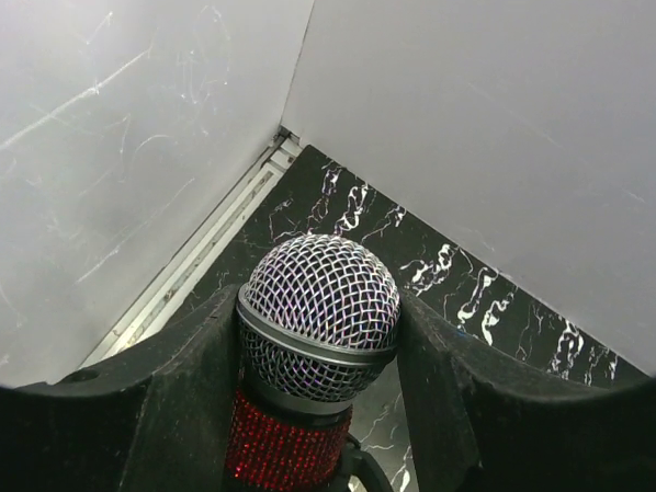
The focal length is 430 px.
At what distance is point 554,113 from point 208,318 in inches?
18.28

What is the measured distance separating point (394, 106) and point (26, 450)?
0.557 m

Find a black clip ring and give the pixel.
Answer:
(360,472)

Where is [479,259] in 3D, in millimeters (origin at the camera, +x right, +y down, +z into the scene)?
(240, 21, 680)

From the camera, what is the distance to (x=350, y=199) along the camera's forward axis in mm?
654

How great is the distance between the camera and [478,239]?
0.651m

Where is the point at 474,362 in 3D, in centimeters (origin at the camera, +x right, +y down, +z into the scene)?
(2.8, 2.3, 8.3)

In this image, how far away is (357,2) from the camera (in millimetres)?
462

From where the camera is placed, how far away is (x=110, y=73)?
0.247 m

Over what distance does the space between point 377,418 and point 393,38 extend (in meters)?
0.461

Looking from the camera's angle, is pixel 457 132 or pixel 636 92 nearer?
pixel 636 92

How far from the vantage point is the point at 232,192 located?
60.5 centimetres

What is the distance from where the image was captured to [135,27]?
0.242m

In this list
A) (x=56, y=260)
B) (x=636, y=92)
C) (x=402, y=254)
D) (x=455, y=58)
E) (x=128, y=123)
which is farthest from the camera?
(x=402, y=254)

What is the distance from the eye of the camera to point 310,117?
2.068ft

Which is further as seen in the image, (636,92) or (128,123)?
(636,92)

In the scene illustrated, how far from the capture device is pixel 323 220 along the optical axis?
626 mm

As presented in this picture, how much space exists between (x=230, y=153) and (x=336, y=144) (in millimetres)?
175
